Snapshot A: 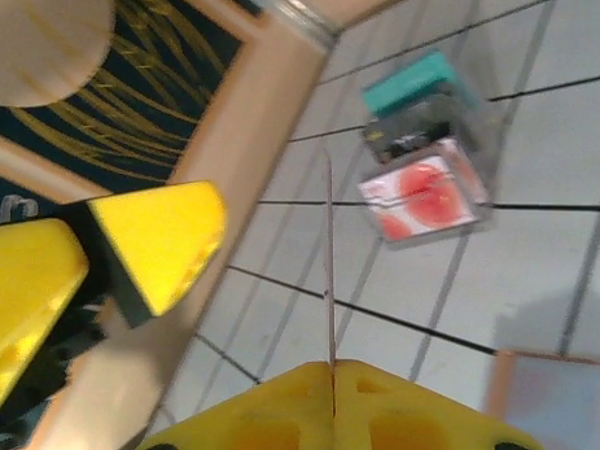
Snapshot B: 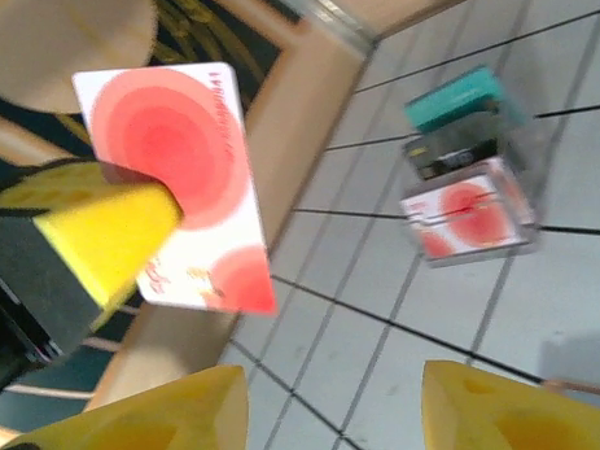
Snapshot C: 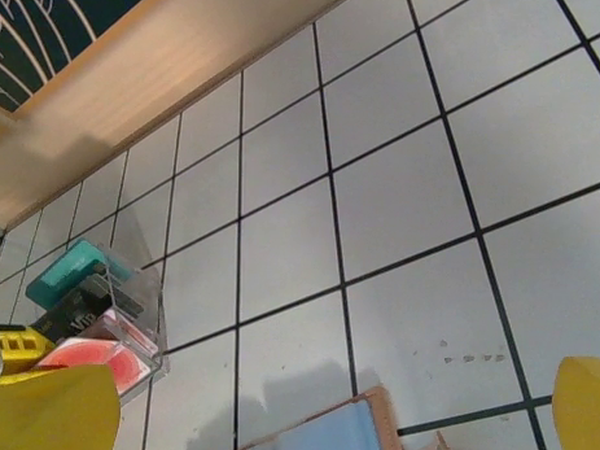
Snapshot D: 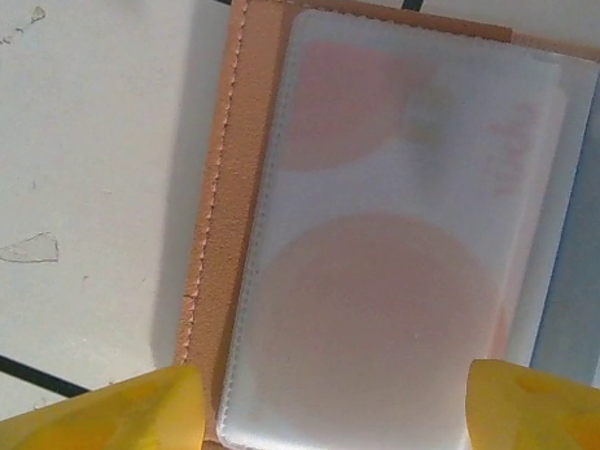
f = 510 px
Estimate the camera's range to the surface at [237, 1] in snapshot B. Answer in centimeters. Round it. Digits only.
77
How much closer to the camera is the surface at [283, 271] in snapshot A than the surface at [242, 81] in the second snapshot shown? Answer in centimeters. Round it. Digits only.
20
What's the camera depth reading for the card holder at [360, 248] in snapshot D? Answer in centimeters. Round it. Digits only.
11
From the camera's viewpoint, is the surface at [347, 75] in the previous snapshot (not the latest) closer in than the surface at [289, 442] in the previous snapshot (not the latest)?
no
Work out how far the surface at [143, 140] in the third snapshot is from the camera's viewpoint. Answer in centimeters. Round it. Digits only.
65
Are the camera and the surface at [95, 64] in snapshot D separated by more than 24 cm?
no
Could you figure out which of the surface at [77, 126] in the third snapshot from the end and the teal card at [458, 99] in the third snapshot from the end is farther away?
surface at [77, 126] in the third snapshot from the end
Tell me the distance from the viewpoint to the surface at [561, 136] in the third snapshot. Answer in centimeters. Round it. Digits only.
30
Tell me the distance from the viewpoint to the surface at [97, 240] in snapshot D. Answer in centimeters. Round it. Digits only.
12
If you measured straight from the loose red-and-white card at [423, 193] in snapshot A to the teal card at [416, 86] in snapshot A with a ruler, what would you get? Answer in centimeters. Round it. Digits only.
9
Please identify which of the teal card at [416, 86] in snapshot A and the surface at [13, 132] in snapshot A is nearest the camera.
teal card at [416, 86] in snapshot A
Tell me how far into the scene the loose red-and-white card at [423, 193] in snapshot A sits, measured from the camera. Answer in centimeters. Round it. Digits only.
38
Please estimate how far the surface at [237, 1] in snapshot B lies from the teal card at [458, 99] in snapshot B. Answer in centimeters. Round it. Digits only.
51
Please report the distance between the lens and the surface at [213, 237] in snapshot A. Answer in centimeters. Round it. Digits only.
21
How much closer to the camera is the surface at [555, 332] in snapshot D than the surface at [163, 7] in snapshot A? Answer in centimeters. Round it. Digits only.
64
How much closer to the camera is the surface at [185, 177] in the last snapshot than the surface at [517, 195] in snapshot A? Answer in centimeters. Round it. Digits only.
24
